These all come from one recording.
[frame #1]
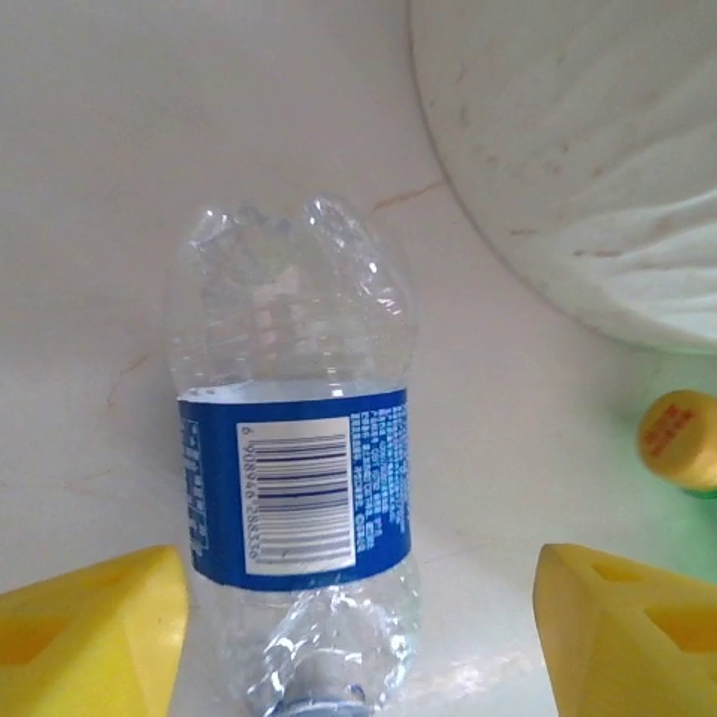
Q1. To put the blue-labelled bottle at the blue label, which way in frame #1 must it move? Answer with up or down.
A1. down

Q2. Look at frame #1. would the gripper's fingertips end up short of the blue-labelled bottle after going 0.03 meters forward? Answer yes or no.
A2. yes

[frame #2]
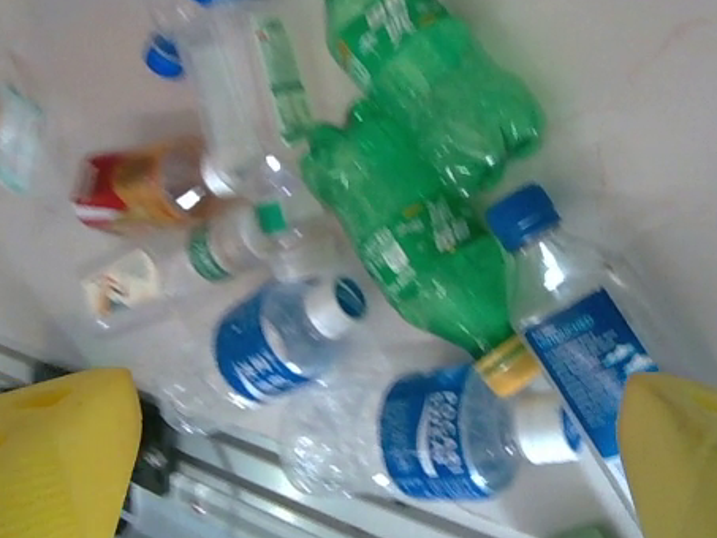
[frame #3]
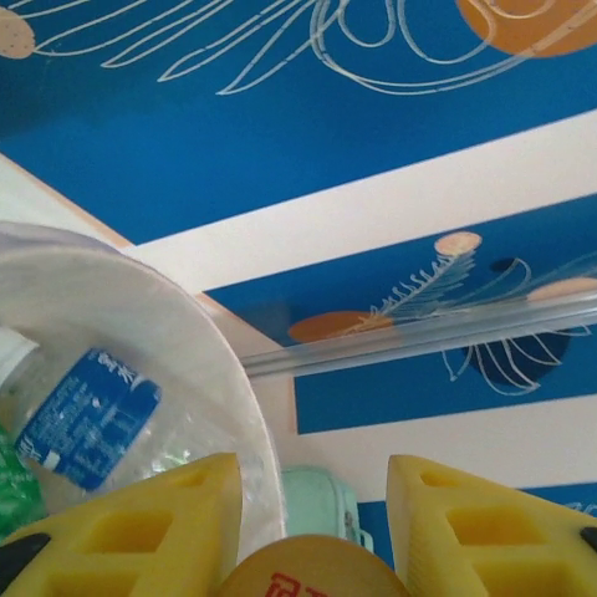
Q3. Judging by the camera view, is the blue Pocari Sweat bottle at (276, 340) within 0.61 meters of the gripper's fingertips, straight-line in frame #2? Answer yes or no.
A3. yes

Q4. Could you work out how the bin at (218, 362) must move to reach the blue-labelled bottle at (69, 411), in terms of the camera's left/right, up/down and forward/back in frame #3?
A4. left 0.062 meters / down 0.016 meters / back 0.054 meters

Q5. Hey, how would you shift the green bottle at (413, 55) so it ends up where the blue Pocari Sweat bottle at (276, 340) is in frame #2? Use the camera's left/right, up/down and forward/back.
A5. left 0.072 meters / down 0.146 meters / forward 0.060 meters

